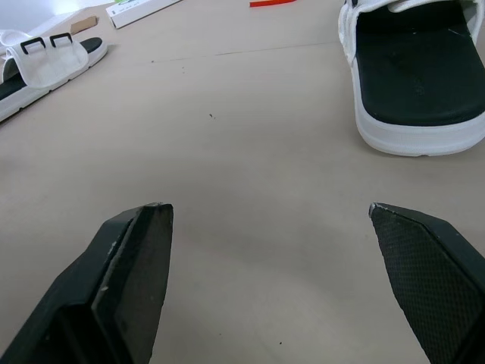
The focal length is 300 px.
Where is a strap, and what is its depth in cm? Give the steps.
Location: (48, 60)
Endpoints: (41, 38), (48, 86)
Span in the image = sqrt((48 - 41)^2 + (86 - 38)^2) = 49 px
Physical span ≈ 6.1 cm
Distance = focal length * physical span / span in the image = 300 * 6.1 / 49 = 37.3 cm
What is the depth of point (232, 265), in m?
0.162
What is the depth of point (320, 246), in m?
0.157
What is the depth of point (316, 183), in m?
0.184
